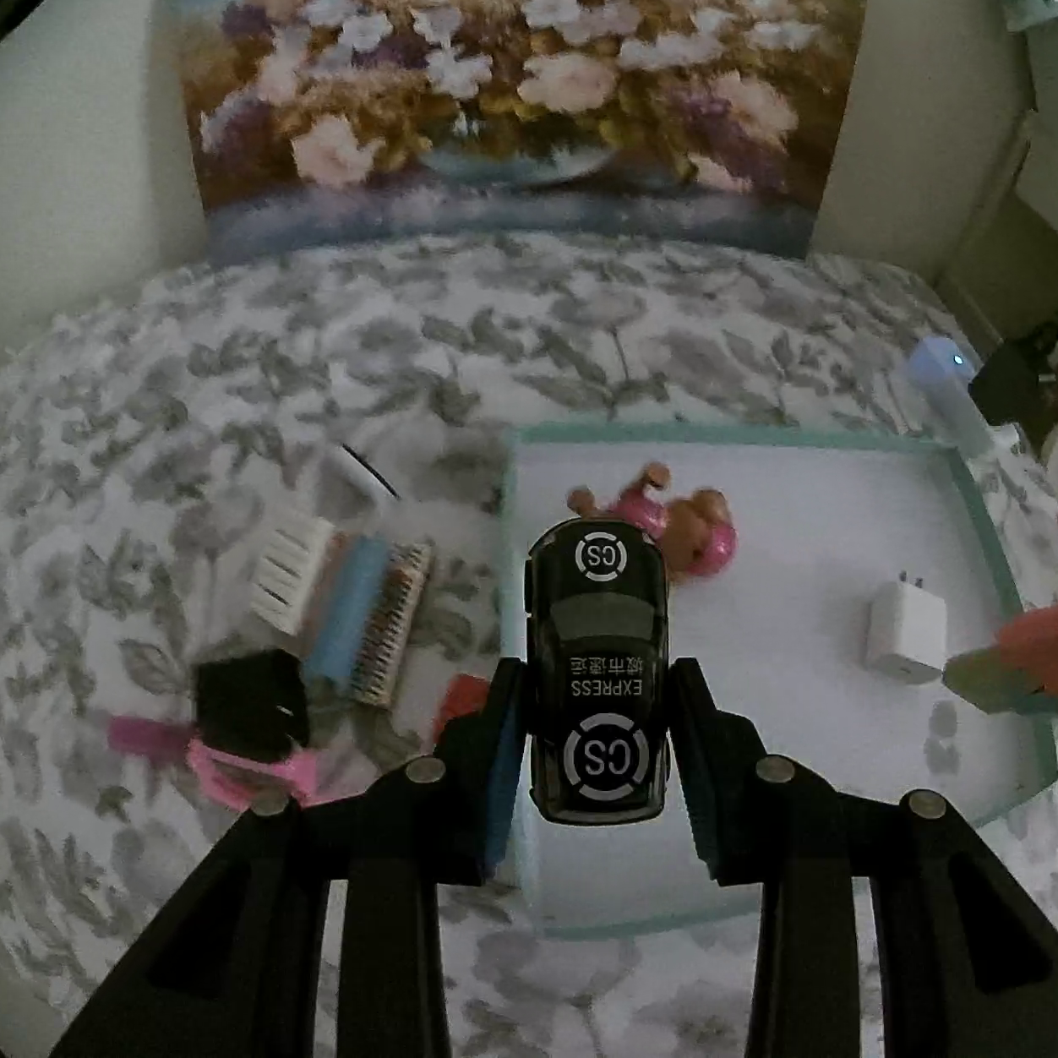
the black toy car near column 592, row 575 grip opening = 28 mm
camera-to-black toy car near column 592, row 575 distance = 111 mm
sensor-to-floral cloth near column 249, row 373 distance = 297 mm
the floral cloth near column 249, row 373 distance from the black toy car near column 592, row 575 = 331 mm
